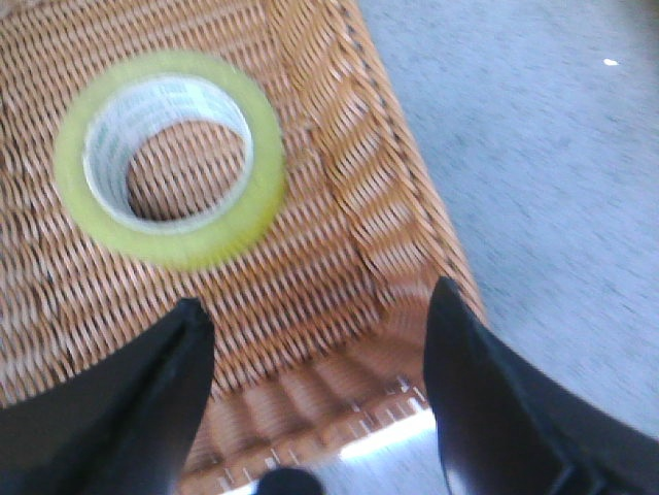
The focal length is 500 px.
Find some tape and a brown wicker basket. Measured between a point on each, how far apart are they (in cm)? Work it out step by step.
Tape: pixel (154, 92), depth: about 26.3 cm
Brown wicker basket: pixel (316, 311), depth: about 28.6 cm
Gap in the image plane: about 14.4 cm
Depth gap = 28.6 - 26.3 = 2.3 cm
Straight-line distance = sqrt(gap in the image plane^2 + depth gap^2) = sqrt(14.4^2 + 2.3^2) = 14.6 cm
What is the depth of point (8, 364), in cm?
25.5
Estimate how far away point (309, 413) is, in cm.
23.6
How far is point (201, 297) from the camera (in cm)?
28.8
